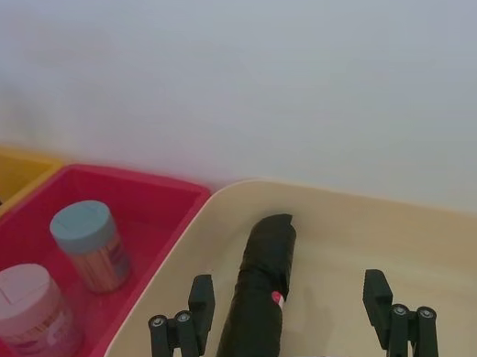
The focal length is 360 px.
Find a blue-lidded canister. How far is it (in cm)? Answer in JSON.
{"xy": [83, 227], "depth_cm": 30.8}
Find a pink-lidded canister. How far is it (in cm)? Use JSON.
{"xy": [24, 309], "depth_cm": 24.7}
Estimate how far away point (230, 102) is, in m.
0.33
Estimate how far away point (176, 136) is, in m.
0.37
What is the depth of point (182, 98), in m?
0.34
